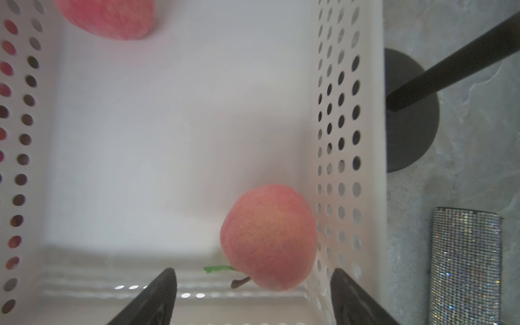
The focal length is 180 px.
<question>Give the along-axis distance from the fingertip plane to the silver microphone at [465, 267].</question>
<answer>About 4.0cm</answer>
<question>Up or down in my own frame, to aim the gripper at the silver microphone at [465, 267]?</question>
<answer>Down</answer>
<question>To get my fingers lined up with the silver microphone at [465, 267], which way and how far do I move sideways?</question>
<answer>17.5cm to the right</answer>
